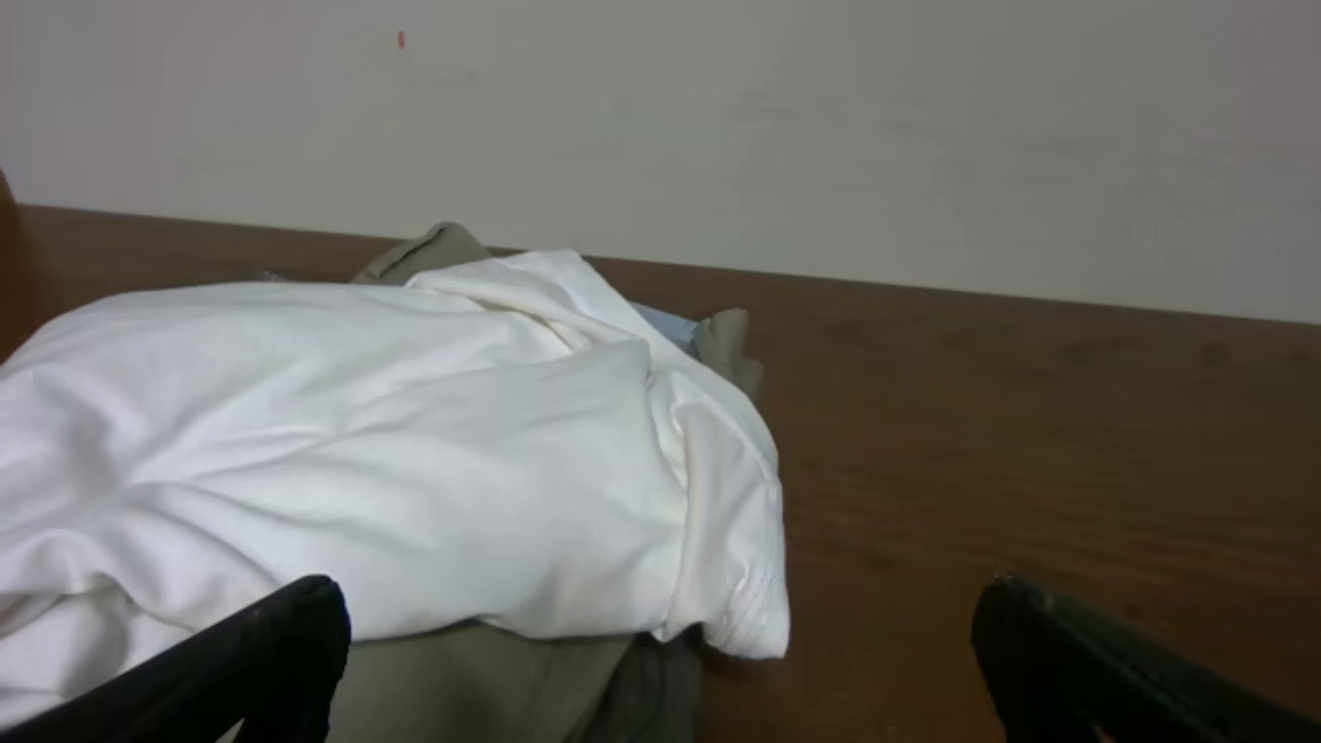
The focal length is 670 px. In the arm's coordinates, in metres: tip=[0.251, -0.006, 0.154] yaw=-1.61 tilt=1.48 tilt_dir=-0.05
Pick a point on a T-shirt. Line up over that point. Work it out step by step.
T-shirt: at (393, 455)
Where the gripper would land: below the image
Gap right in the image: about -0.077 m
Gap up in the image: about 0.102 m
Image right, in the arm's axes = (cos(yaw), sin(yaw)) = (cos(-1.61), sin(-1.61)) = (-0.039, -0.999)
Image up, in the arm's axes = (-sin(yaw), cos(yaw)) = (0.999, -0.039)
Move = gap right * image right + gap up * image up = -0.077 * (-0.039, -0.999) + 0.102 * (0.999, -0.039) = (0.105, 0.073) m
New position = tip + move = (0.251, -0.006) + (0.105, 0.073) = (0.356, 0.067) m
Distance to move = sqrt(0.105^2 + 0.073^2) = 0.128 m
Lined up before moving (within 0.02 m)? 0.128 >= 0.02, so no
